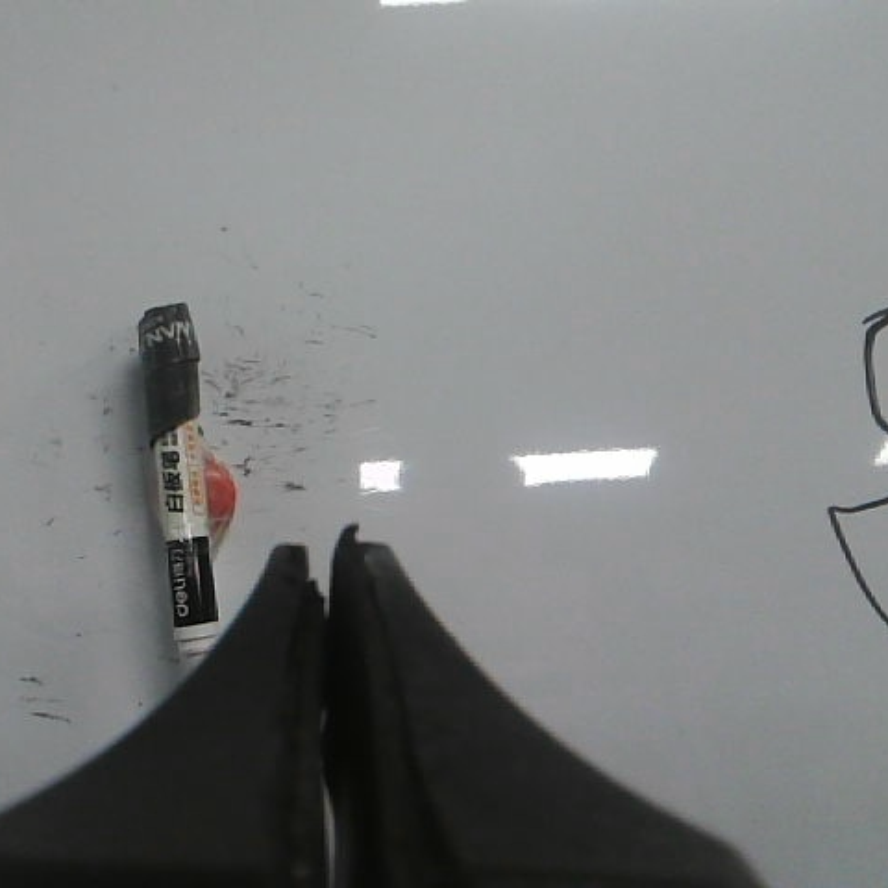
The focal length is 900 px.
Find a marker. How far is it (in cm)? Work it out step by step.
Location: (169, 346)
Edge pixels: (158, 483), (205, 478)
Apparent size = √((205 − 158)² + (483 − 478)²) = 47 px
True size ≈ 1.6 cm
Depth = focal length × true size ÷ apparent size = 900 × 1.6 ÷ 47 = 30.6 cm
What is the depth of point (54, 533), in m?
0.324
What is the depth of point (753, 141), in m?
0.357
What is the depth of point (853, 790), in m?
0.321
